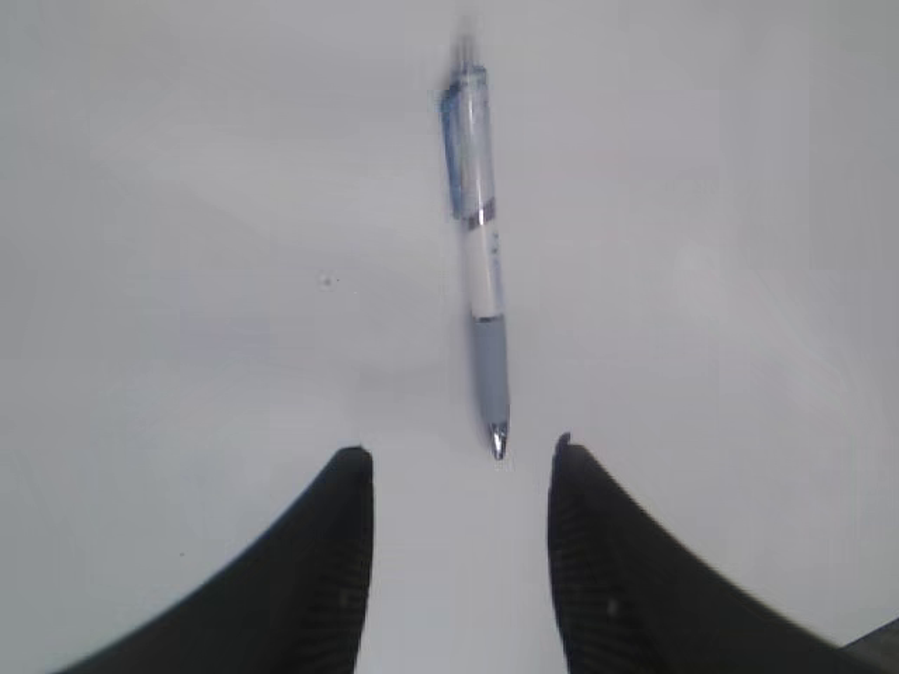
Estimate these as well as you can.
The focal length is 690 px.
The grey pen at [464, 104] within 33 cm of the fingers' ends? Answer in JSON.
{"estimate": true}
